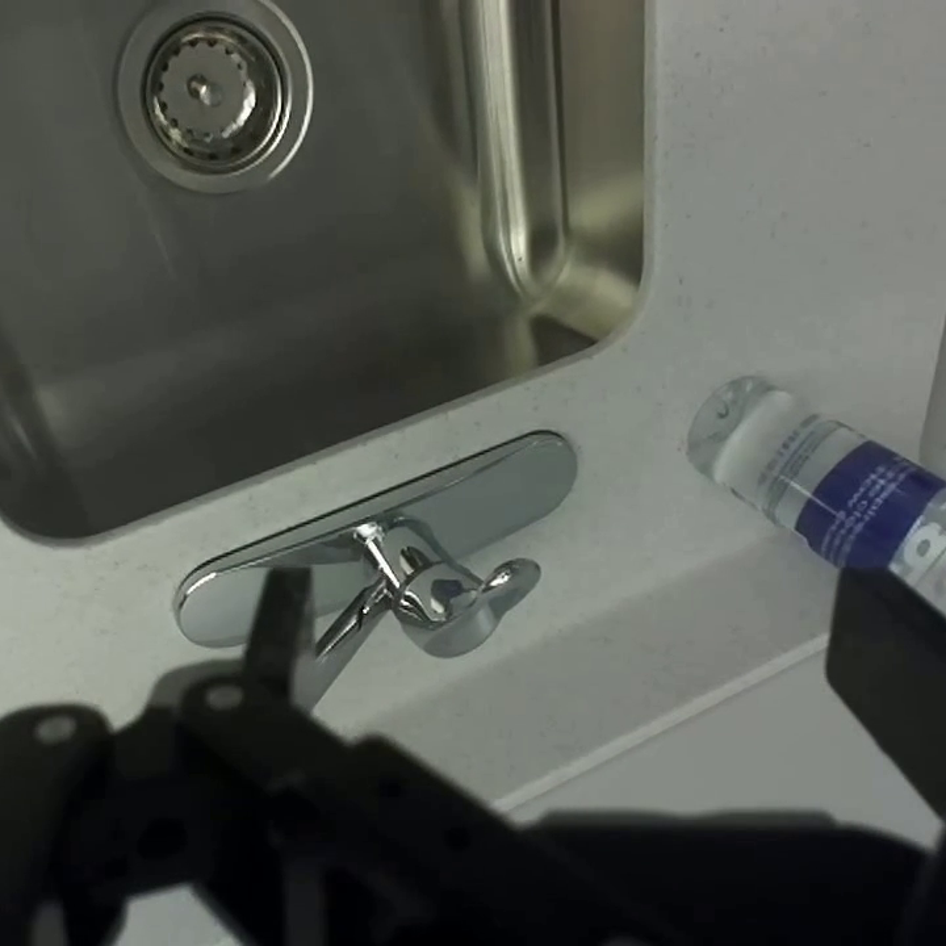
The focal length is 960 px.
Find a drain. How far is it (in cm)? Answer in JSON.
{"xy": [212, 83], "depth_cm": 57.4}
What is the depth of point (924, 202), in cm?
63.1
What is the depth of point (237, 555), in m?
0.529
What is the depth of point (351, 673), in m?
0.599
